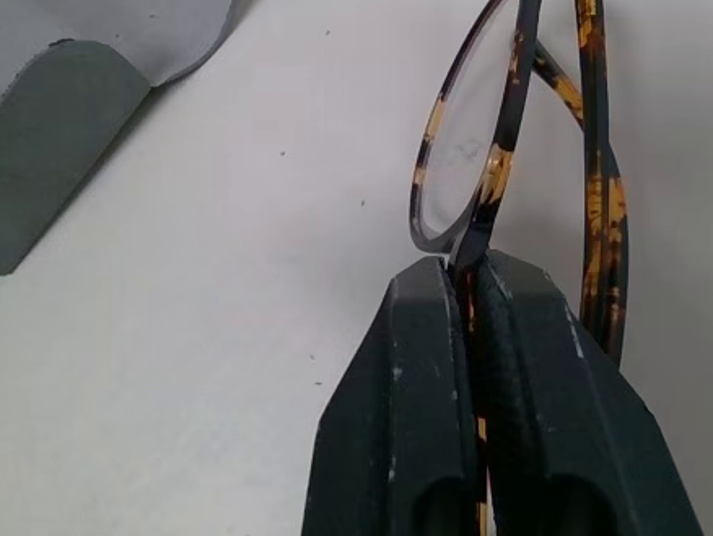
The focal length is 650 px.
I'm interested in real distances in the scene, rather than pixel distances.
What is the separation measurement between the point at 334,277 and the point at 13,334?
79 mm

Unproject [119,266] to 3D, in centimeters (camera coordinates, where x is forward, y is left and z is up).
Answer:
(15.9, 5.7, 0.1)

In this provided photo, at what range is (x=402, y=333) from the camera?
0.240 feet

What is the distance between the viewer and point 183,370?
148 millimetres

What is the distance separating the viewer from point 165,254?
15.7 cm

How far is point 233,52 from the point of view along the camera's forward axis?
0.560 feet

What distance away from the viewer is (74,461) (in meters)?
0.15

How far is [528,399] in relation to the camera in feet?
0.21

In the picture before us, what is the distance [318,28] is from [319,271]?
0.07 metres

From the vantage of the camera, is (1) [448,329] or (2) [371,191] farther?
(2) [371,191]

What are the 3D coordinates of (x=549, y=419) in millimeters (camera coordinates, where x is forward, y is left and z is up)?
(60, -18, -14)

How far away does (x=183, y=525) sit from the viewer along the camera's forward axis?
0.454 ft

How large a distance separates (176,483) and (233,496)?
0.01 meters

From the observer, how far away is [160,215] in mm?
160

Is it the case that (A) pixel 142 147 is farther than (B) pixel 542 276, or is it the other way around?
(A) pixel 142 147

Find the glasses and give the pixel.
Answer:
[510, 136]

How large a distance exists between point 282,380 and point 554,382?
8.8 cm
